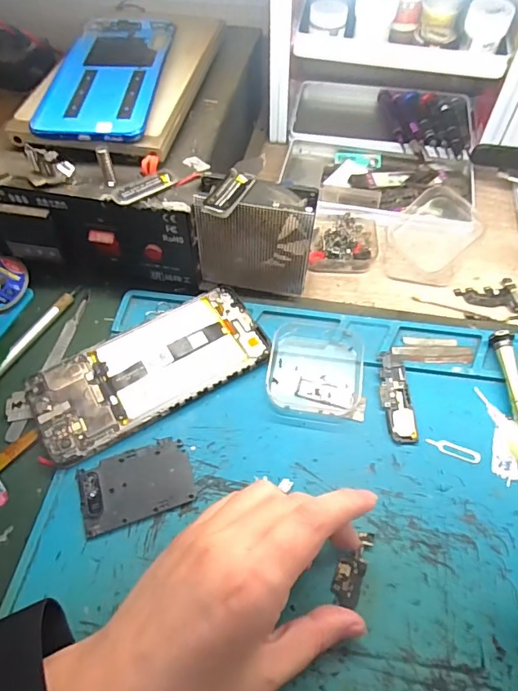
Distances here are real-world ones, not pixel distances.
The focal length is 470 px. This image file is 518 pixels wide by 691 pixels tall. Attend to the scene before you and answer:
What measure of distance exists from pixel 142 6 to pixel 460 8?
0.31m

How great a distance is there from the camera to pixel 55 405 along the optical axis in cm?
30.6

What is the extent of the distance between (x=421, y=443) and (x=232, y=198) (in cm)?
19.7

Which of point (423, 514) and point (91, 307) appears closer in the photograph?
point (423, 514)

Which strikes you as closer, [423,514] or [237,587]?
[237,587]

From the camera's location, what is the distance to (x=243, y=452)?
0.30m

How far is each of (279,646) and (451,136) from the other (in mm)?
445

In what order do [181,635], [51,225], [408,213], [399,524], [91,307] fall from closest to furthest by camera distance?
[181,635]
[399,524]
[51,225]
[91,307]
[408,213]

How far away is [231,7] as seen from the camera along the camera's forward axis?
0.48 m

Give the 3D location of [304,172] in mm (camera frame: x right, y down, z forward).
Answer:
(44, -167, 449)

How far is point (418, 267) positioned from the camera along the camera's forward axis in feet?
1.26

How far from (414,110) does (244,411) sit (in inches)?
14.99

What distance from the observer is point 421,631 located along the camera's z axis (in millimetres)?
243

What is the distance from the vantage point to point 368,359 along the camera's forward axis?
0.33 m

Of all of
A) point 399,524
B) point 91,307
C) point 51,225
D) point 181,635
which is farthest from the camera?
point 91,307

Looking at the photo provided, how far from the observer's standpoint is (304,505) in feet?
0.73

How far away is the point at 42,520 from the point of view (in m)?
0.27

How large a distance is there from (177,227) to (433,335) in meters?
0.20

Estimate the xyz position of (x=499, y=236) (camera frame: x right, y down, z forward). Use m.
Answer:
(0.210, -0.095, 0.406)

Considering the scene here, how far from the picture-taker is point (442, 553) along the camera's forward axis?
263 millimetres

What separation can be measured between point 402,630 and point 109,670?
0.15 meters

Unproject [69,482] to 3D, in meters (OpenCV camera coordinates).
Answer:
(-0.116, 0.084, 0.286)

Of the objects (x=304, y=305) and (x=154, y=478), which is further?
(x=304, y=305)
